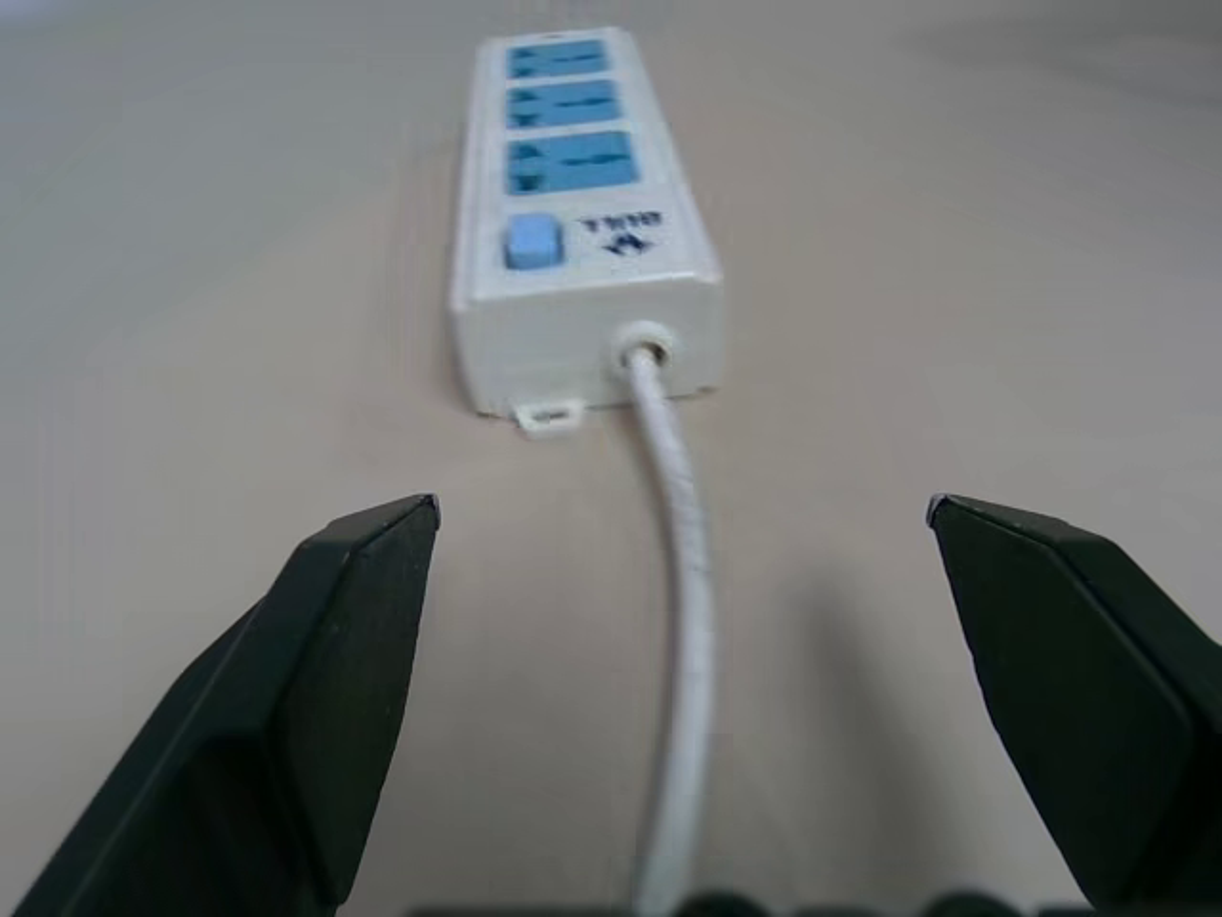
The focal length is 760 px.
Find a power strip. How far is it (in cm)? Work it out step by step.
Location: (583, 253)
Edge pixels: (455, 247), (696, 207)
Span in the image = sqrt((696 - 455)^2 + (247 - 207)^2) = 244 px
Real span: about 5.5 cm
Distance from the camera = focal length * real span / span in the image = 760 * 5.5 / 244 = 17.1 cm
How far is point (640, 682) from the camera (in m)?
0.13
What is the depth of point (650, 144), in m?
0.20
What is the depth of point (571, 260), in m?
0.16
